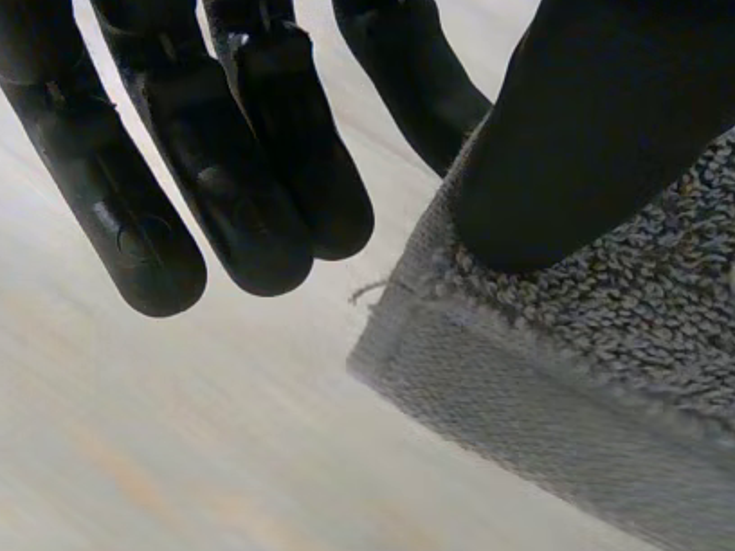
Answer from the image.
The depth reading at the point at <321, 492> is 51.2 cm.
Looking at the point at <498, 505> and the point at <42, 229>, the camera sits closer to the point at <498, 505>.
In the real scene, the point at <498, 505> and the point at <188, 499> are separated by 22.8 cm, point to point.
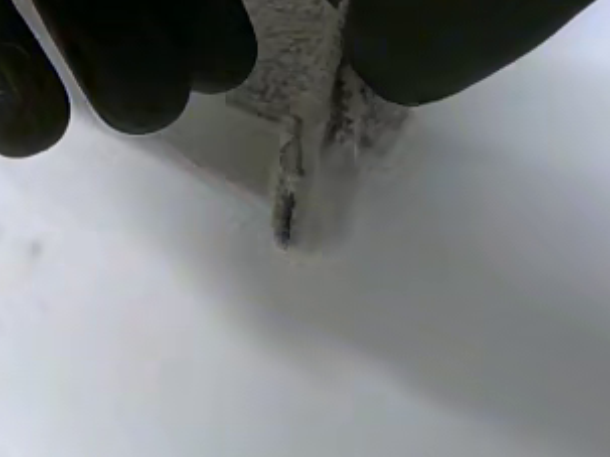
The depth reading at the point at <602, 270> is 20.3 cm.
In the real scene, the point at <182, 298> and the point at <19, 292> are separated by 6.8 cm, point to point.
